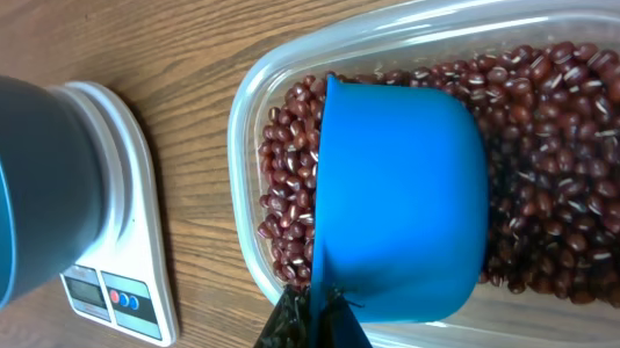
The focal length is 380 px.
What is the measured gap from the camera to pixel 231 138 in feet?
0.525

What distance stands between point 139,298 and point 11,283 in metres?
0.099

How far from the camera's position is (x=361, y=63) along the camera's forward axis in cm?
14.8

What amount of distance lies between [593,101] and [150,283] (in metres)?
0.305

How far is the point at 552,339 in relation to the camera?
17.1cm

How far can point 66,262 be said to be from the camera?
0.271 m

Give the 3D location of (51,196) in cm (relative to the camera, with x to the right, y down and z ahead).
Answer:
(-15.9, 1.4, 23.5)

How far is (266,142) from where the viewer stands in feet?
0.524

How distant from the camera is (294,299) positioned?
8.5cm

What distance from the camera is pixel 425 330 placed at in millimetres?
204

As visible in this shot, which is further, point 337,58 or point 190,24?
point 190,24

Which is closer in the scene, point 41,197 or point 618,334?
point 618,334

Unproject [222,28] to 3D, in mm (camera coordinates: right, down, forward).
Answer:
(-58, -97, 251)

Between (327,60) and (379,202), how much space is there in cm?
6.6

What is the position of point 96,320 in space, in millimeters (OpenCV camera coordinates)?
(-207, 143, 370)

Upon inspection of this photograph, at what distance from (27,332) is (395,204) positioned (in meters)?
0.597

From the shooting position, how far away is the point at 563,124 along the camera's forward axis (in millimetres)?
120

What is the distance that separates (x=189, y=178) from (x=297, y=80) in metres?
0.166

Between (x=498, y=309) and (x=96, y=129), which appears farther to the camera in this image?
(x=96, y=129)

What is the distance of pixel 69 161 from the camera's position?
24.8 centimetres

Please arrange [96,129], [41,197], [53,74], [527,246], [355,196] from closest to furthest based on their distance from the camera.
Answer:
[355,196] → [527,246] → [41,197] → [96,129] → [53,74]

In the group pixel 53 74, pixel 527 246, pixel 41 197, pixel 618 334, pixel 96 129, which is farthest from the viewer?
pixel 53 74
